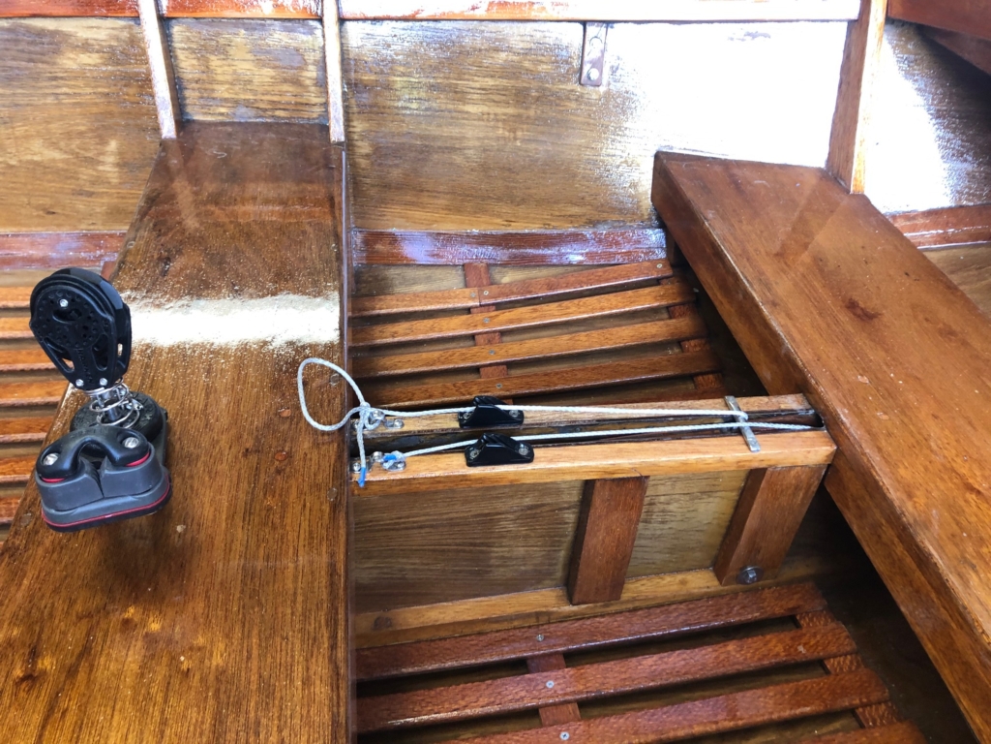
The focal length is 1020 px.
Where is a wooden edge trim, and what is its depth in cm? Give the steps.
Position in the image: (606, 462)
Opposite edges: (352, 479), (831, 447)
Span in pixels = sqrt((831 - 352)^2 + (479 - 447)^2) = 480 px
Actual span ≈ 57.2 cm
Distance = focal length * actual span / span in pixels = 1020 * 57.2 / 480 = 121.5 cm
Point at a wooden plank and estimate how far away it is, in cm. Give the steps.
Position in the image: (600, 679)
Opposite edges: (358, 719), (850, 639)
Span in pixels = sqrt((850 - 358)^2 + (719 - 639)^2) = 498 px
Actual span ≈ 66.1 cm
Distance = focal length * actual span / span in pixels = 1020 * 66.1 / 498 = 135.4 cm
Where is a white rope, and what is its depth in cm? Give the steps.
Position in the image: (379, 417)
Opposite edges: (304, 417), (808, 428)
Span in pixels = sqrt((808 - 304)^2 + (428 - 417)^2) = 504 px
Actual span ≈ 58.0 cm
Distance = focal length * actual span / span in pixels = 1020 * 58.0 / 504 = 117.4 cm
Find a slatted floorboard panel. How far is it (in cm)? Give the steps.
Position in the image: (531, 335)
Opposite edges: (353, 347), (704, 326)
Span in pixels = sqrt((704 - 353)^2 + (347 - 326)^2) = 352 px
Actual span ≈ 61.5 cm
Distance = focal length * actual span / span in pixels = 1020 * 61.5 / 352 = 178.2 cm
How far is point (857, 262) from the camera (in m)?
1.504
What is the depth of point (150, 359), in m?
1.206
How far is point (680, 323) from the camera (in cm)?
179.6
